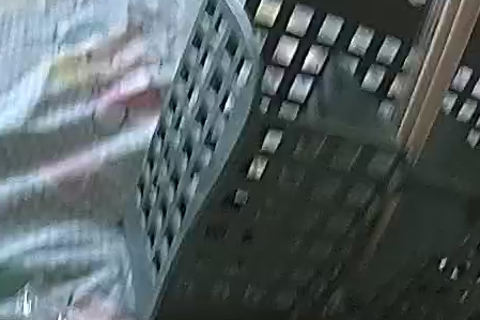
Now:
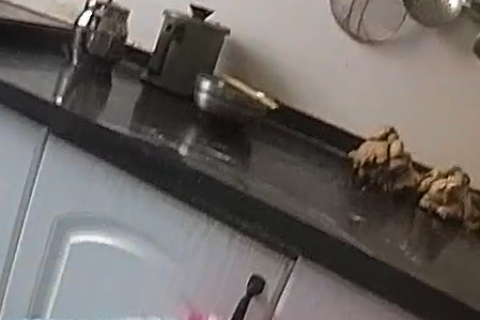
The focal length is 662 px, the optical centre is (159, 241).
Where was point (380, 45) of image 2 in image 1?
out of view
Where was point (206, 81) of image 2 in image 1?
out of view
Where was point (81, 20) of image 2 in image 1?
out of view
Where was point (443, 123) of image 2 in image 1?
out of view
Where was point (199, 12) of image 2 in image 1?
out of view
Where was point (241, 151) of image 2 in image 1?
out of view
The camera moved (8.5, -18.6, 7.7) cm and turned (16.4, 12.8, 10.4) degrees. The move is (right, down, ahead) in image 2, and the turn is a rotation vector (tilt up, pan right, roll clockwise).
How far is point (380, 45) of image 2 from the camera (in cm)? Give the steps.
In image 1: out of view, so can't triangulate
Estimated depth ≈ 117.1 cm
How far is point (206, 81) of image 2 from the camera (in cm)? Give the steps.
In image 1: out of view, so can't triangulate
Estimated depth ≈ 105.9 cm
